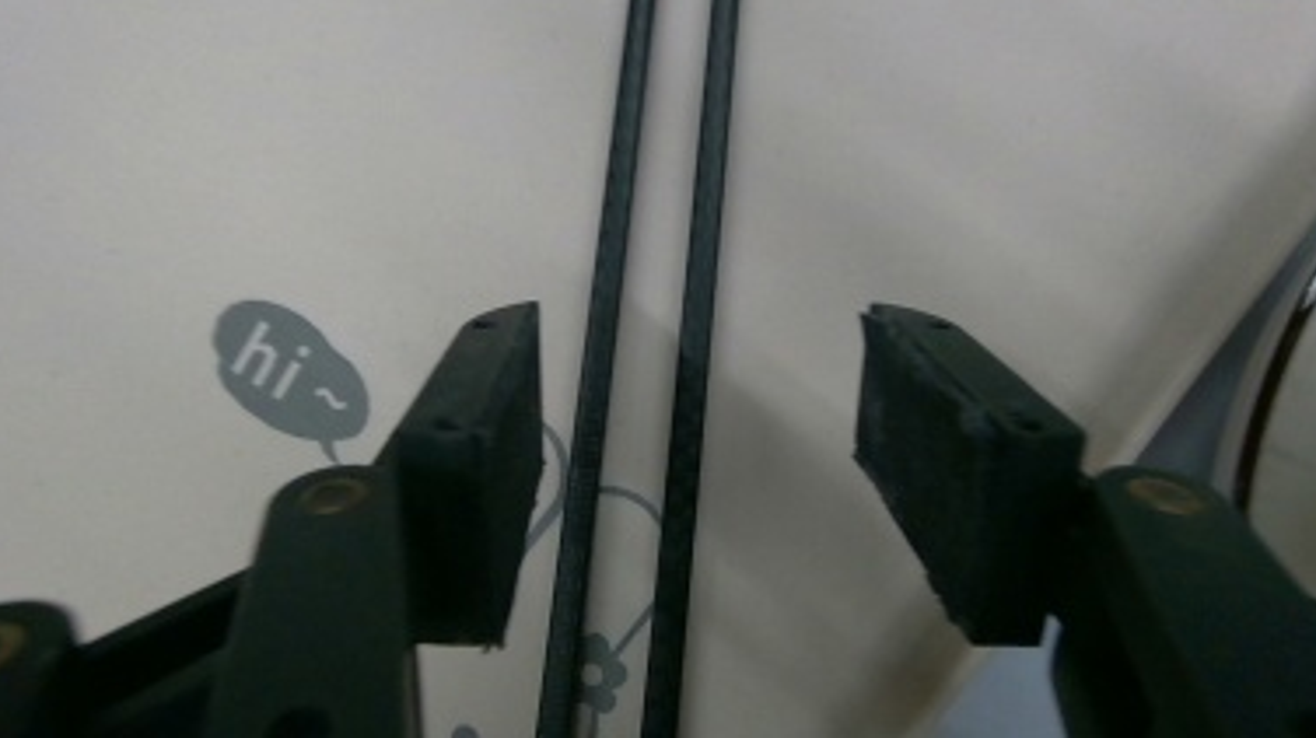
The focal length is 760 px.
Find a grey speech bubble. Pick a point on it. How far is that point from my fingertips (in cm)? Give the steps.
Where the fingertips would meet: pixel (699, 361), depth: about 11.2 cm
Grey speech bubble: pixel (292, 379), depth: about 13.2 cm
Ahead = object depth - fingertip depth = 13.2 - 11.2 = 2.0 cm
Right of the fingertips: about -6.9 cm
Down from the fingertips: about 0.4 cm
Distance = sqrt(ahead^2 + right^2 + down^2) = sqrt(2.0^2 + (-6.9)^2 + 0.4^2) = 7.2 cm
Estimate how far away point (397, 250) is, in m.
0.133
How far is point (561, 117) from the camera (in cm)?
13.4
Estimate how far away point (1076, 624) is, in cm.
6.7
